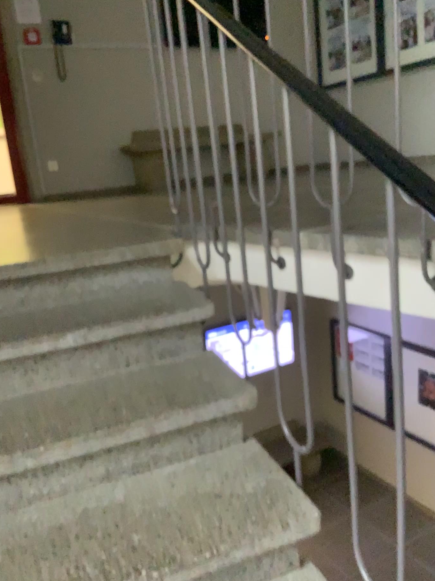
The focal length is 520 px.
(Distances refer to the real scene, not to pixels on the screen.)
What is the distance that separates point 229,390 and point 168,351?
273 mm

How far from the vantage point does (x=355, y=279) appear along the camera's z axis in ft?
4.60

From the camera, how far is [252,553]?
1075 millimetres

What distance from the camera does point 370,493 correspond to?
41.8 inches

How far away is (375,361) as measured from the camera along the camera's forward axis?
35.5 inches

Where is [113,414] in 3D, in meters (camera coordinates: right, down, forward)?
(-0.25, 0.30, 1.28)

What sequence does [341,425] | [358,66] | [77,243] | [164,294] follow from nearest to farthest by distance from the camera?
[341,425], [358,66], [164,294], [77,243]

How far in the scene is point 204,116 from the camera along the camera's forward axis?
143cm

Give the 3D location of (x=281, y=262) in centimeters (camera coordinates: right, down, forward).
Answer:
(18, -8, 149)

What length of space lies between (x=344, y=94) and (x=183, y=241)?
0.69 meters

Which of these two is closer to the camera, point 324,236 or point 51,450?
point 51,450

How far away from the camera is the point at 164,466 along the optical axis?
4.33ft

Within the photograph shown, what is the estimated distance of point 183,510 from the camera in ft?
3.73

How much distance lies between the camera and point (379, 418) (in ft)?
2.94

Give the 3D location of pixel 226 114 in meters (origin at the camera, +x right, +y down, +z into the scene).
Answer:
(0.02, -0.42, 1.24)

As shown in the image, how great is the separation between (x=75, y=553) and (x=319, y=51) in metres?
1.33

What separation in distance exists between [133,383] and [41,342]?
0.27m

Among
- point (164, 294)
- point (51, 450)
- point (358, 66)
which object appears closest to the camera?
point (51, 450)

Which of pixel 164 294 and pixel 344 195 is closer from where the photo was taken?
pixel 164 294

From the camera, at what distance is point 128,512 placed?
1144 millimetres

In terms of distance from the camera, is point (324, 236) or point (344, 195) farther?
point (344, 195)

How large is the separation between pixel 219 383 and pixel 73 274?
67cm

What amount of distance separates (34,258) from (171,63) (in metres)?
0.79
